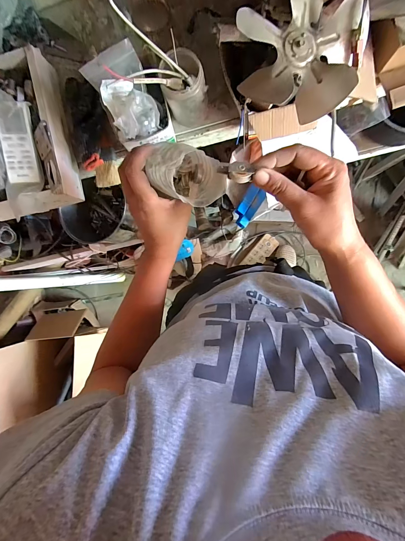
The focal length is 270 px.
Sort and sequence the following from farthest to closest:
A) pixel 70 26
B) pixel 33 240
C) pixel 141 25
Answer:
pixel 33 240 → pixel 70 26 → pixel 141 25

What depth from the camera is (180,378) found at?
213 mm

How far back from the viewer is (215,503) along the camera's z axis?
14.5 cm

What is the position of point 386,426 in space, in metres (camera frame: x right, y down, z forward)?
(0.128, 0.108, 0.184)

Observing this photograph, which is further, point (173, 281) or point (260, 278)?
point (173, 281)

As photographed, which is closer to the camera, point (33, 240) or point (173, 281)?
point (33, 240)

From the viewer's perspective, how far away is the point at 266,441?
0.169 meters

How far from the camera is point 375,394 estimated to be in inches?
7.90

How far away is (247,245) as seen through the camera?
1326mm

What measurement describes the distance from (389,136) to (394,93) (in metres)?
0.412

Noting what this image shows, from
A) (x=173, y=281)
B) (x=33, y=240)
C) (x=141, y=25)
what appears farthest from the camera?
(x=173, y=281)

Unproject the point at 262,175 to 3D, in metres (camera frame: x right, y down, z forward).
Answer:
(0.060, -0.095, 0.265)

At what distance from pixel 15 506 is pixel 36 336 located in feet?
4.560

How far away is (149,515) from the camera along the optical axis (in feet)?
0.453

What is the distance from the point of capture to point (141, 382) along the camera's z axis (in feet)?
0.673

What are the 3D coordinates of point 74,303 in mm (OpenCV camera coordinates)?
(-664, 170, 1375)

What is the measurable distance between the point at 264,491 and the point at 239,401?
5.8 centimetres

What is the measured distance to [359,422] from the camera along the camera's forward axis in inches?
7.33

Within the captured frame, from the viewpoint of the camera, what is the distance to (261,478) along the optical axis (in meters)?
0.154

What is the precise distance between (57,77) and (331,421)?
2.101ft

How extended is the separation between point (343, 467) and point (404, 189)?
1275mm

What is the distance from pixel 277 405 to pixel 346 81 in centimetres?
36.1

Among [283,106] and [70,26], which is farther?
[70,26]
